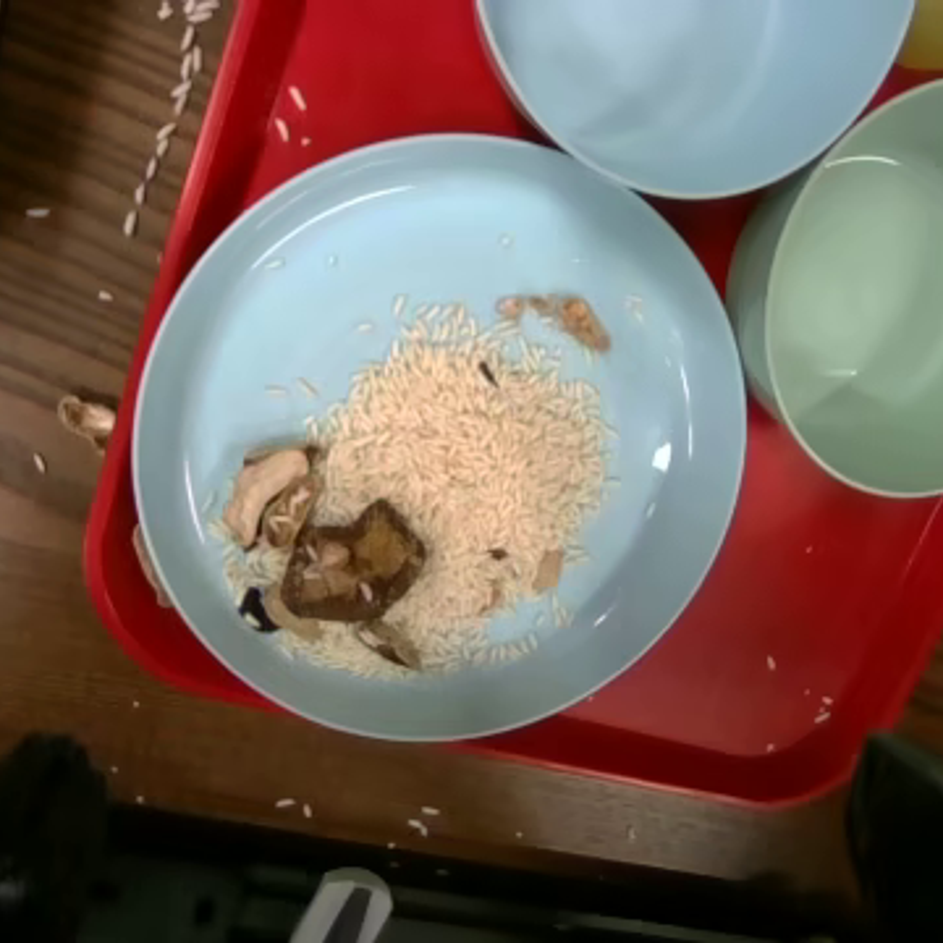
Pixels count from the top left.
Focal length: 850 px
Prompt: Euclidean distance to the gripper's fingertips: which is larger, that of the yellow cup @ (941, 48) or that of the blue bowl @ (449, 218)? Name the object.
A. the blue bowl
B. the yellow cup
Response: B

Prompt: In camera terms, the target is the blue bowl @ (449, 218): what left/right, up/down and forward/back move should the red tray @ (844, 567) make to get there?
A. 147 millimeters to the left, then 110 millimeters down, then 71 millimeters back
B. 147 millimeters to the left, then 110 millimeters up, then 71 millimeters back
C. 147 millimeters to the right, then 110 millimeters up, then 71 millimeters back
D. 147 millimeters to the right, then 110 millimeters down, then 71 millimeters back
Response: B

